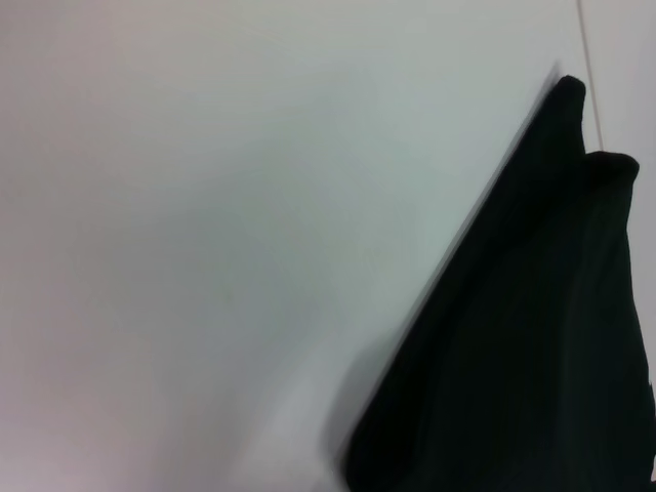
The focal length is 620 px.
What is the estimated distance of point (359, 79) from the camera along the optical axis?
17.7 centimetres

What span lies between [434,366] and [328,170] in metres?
0.079

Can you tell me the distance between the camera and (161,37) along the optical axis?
0.125m

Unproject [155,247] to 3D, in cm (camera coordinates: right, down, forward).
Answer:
(-3.4, 0.0, 12.7)

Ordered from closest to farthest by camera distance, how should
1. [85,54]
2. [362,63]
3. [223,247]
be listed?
[85,54] < [223,247] < [362,63]

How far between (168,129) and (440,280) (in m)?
0.122

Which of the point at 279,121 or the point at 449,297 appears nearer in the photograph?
the point at 279,121

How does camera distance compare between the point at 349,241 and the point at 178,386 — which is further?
the point at 349,241

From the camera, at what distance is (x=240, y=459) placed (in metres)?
0.149

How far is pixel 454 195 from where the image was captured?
0.224 metres

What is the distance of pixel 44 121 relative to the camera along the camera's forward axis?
0.108 metres

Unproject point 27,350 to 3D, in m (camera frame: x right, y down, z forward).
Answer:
(-0.050, 0.017, 0.108)

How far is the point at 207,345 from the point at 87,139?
0.051 m

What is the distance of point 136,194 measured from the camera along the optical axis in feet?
0.403

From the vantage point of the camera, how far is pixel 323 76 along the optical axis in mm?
164

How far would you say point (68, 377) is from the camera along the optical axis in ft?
0.374

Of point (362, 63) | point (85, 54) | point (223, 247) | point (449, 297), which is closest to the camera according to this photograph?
point (85, 54)

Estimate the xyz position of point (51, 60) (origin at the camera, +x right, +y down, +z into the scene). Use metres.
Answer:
(-0.046, -0.033, 0.109)

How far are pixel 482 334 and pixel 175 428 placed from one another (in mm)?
122

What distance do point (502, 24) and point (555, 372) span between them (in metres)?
0.135

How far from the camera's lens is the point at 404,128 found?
0.644ft

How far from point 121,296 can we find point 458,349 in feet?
0.417

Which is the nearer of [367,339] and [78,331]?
[78,331]
